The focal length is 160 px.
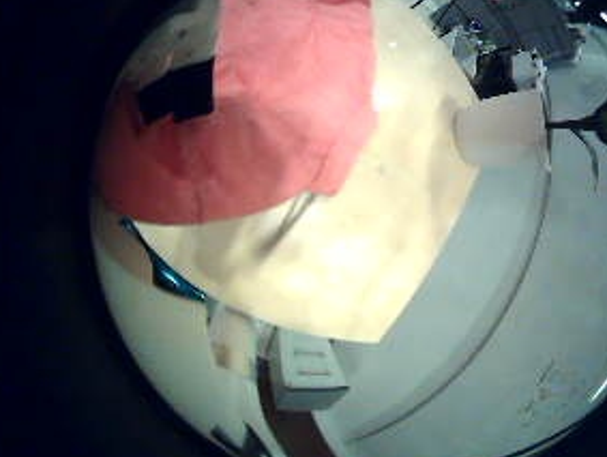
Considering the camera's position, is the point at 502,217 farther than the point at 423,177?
Yes

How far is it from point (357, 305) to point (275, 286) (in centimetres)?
16.7

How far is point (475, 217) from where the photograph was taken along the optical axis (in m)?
0.503

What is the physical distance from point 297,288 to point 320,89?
28.9cm

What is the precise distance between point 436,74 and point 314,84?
339mm

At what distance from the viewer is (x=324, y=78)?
0.119 meters

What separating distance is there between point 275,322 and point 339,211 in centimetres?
24.8

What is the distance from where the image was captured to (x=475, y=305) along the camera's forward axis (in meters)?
0.395

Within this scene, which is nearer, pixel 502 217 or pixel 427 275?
pixel 502 217

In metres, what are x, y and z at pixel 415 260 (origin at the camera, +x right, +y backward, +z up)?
(0.237, -0.299, -0.083)

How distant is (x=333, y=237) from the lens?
0.268 meters

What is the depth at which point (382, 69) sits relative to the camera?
17.8 cm

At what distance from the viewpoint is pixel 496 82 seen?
0.183 meters

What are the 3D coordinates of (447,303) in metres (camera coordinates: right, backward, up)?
(0.621, -0.530, -0.406)

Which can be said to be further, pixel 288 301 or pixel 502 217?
pixel 502 217

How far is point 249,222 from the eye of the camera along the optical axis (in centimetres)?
25.4

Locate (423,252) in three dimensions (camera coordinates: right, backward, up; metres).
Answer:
(0.260, -0.295, -0.065)

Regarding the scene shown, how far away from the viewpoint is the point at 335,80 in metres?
0.124

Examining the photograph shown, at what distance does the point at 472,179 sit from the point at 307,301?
50.7cm

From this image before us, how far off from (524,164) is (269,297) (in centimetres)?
121.6

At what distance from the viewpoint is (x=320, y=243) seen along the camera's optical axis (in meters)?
0.270
